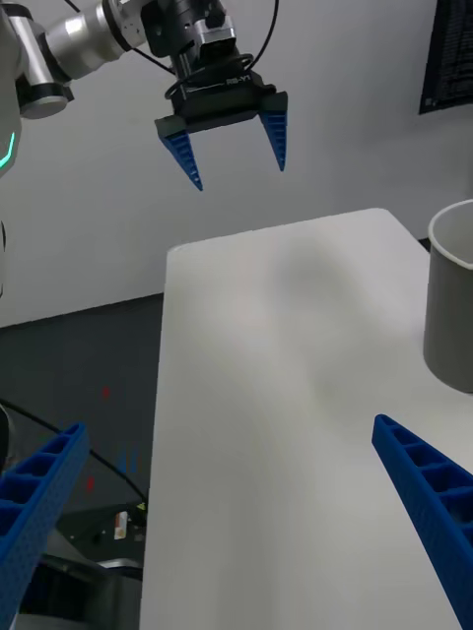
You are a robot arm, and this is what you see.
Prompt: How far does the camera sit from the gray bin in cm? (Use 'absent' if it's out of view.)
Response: That's 50 cm.

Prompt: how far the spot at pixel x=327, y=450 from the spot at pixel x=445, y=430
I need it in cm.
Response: Approximately 17 cm.

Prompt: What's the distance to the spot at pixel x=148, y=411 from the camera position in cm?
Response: It's about 155 cm away.

